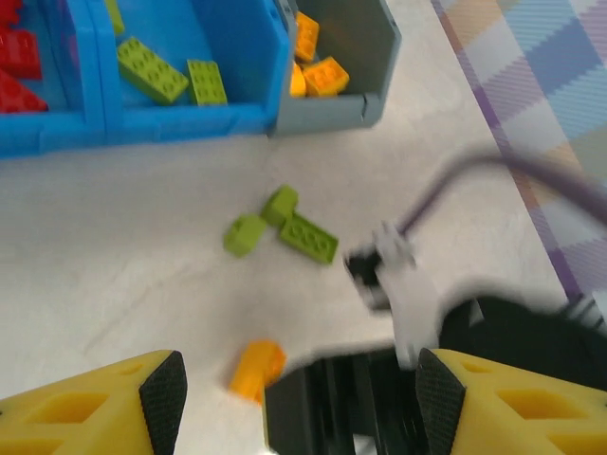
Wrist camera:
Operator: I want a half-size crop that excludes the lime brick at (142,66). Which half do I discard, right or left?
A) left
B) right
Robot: A
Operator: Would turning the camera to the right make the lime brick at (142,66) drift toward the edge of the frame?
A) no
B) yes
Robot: B
